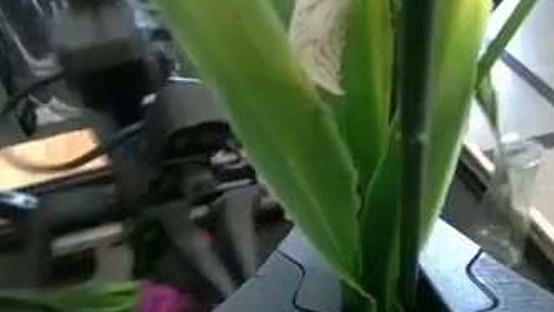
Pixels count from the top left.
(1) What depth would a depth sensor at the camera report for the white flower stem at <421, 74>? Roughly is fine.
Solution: The depth is 64 millimetres.
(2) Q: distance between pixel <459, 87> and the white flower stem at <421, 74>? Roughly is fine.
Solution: Straight line: 10 millimetres.
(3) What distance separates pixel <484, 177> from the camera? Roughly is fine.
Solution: About 641 millimetres from the camera.
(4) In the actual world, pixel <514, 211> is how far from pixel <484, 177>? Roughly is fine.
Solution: Somewhere around 109 millimetres.
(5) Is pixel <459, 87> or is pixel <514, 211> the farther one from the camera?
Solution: Pixel <514, 211> lies farther out.
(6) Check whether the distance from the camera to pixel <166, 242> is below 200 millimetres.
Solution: nope
